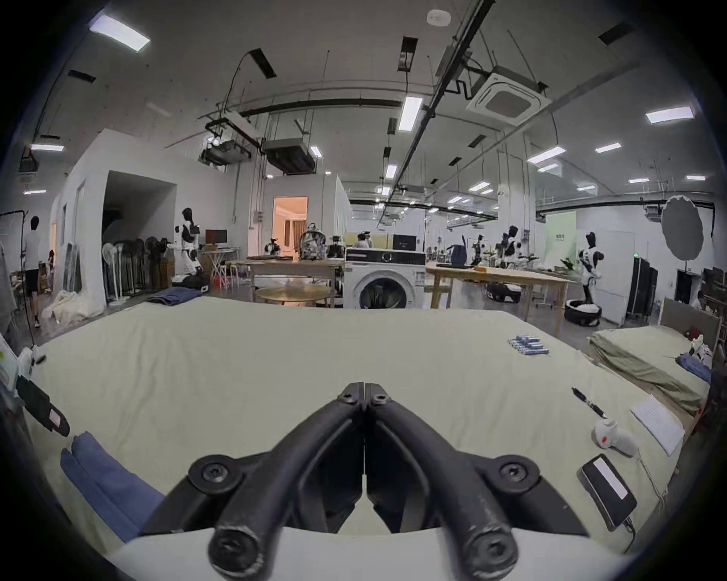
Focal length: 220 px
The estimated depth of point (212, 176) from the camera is 444 centimetres.
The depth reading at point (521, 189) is 512 centimetres.
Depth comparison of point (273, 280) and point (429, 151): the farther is point (429, 151).
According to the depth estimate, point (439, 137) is 640 centimetres from the camera.
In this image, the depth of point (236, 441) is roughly 25 centimetres.
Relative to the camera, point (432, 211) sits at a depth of 778 centimetres.
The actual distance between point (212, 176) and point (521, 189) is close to 921 centimetres.
